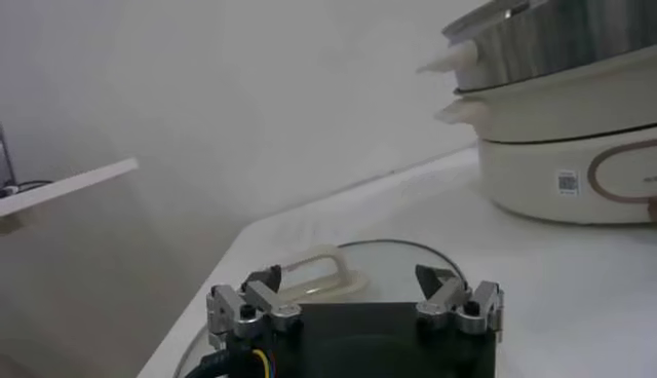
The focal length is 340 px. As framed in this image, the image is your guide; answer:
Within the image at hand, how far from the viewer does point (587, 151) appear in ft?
0.885

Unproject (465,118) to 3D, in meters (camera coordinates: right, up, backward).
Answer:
(0.141, 0.078, -0.347)

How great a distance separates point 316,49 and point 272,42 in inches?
3.39

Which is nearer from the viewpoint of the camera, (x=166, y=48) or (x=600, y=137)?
(x=600, y=137)

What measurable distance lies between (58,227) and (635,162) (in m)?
1.040

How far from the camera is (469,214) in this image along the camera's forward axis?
0.420 m

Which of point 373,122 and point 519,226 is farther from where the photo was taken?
point 373,122

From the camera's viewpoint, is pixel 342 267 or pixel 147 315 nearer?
pixel 342 267

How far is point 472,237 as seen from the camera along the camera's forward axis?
0.365 metres

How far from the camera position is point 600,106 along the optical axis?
0.838 ft

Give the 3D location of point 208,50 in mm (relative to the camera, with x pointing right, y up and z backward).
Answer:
(-234, 281, -659)

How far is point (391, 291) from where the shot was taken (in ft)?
1.075

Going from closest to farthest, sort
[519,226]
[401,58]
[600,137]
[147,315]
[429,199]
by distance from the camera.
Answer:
[600,137] < [519,226] < [429,199] < [401,58] < [147,315]

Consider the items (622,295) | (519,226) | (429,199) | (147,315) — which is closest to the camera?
(622,295)

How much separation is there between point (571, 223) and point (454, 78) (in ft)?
1.386

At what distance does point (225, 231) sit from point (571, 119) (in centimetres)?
69.1

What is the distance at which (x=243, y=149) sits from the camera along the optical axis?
722mm

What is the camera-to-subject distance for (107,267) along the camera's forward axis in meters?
0.833

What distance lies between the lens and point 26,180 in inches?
29.84

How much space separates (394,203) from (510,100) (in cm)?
27.7

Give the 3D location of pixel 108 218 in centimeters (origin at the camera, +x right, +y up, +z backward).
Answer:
(-51.6, -5.5, -78.7)

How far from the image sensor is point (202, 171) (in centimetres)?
74.2

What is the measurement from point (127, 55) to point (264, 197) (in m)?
0.391
